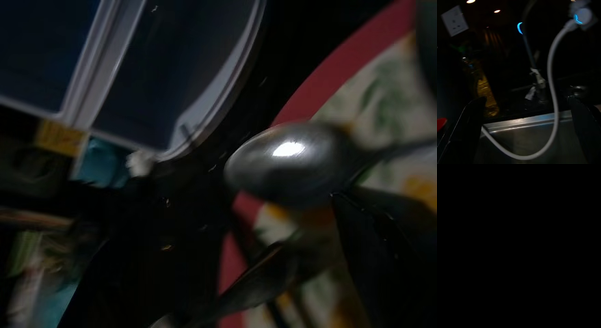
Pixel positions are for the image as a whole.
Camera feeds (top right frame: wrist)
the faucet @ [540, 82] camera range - 39.3cm.
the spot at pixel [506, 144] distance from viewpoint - 44.3cm.
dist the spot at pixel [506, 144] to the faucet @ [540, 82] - 22.9cm.
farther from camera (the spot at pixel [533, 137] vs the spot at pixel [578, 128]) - The spot at pixel [533, 137].
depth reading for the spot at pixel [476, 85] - 47.9cm.
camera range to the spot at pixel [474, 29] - 47.8cm.
